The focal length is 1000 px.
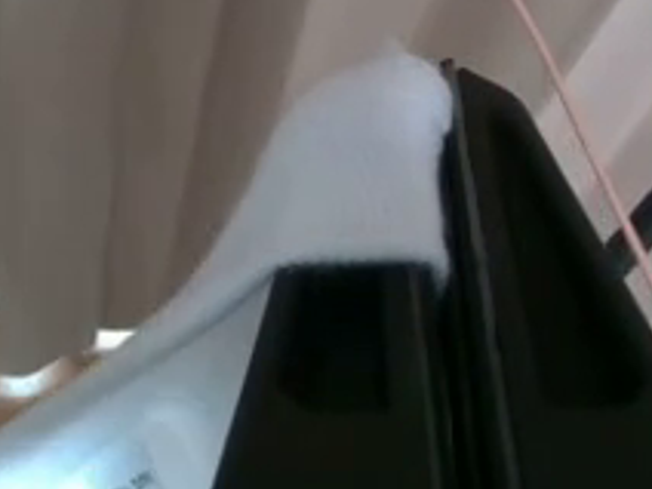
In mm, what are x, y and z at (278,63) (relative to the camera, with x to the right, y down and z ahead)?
(-38, -145, 786)

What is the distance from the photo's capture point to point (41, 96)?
82.3 cm

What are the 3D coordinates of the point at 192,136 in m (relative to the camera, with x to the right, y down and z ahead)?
(-0.132, -0.108, 0.981)

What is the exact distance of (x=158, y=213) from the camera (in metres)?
1.095

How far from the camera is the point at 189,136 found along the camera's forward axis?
98.1 centimetres

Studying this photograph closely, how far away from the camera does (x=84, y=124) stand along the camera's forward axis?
89.4 centimetres

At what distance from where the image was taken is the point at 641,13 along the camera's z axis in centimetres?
66.5

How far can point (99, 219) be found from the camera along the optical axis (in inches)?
41.88

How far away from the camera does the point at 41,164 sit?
90.1 cm

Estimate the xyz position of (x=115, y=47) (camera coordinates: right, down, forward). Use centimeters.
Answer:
(-17.8, -16.7, 83.4)

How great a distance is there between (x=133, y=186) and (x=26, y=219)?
4.59 inches

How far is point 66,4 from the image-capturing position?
74.5 cm

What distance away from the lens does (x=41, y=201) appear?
95.9 centimetres

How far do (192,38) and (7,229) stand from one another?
276 millimetres
